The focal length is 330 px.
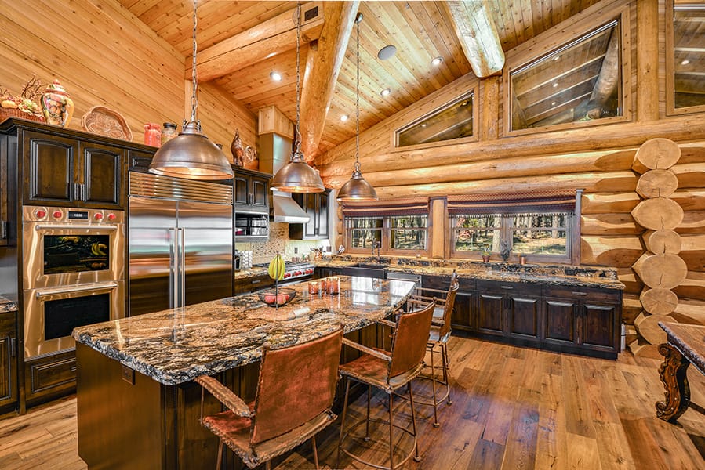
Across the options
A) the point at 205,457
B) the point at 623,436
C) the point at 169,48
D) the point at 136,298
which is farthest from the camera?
the point at 169,48

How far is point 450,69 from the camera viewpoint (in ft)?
17.0

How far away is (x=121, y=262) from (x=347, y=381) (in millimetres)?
2621

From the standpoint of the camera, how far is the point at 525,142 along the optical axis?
15.7 feet

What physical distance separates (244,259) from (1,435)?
3.05m

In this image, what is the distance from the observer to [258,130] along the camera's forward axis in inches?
218

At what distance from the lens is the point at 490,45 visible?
4.32 m

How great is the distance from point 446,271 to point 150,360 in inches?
169

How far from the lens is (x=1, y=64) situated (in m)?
2.97

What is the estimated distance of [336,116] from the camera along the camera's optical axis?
223 inches

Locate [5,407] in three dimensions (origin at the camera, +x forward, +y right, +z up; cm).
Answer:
(262, -278, -139)

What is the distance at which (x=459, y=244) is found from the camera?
5.51 metres

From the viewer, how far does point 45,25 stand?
322 cm

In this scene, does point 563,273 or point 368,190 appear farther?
point 563,273

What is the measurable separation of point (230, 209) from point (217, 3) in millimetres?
2378

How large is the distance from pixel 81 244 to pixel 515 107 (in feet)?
19.1

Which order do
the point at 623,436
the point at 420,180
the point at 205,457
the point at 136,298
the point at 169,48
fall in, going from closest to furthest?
the point at 205,457 → the point at 623,436 → the point at 136,298 → the point at 169,48 → the point at 420,180

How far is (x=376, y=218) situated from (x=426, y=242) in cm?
112

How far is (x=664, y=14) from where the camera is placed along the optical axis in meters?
4.16

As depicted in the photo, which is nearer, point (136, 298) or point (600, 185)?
point (136, 298)

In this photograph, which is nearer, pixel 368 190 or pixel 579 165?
pixel 368 190

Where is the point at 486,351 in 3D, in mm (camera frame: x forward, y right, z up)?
(4141, 1698, -1475)

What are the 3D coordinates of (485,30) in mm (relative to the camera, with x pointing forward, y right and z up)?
(3984, 1615, 2499)
